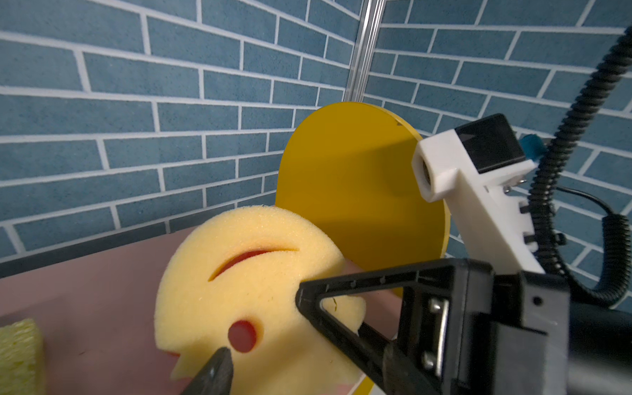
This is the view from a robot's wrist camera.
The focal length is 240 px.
In this image, the depth of point <277, 331> is roughly 0.13 meters.
The vector from point <30, 238> to point <42, 124> has a length of 0.12 meters.
Depth-wise, of point <248, 225> and point <42, 124>, the nearer is point <248, 225>.
When point <215, 209> and point <134, 103> are compared by camera distance, the farther is point <215, 209>.
Along the camera's viewing axis, point <30, 238> is 0.25 meters out.
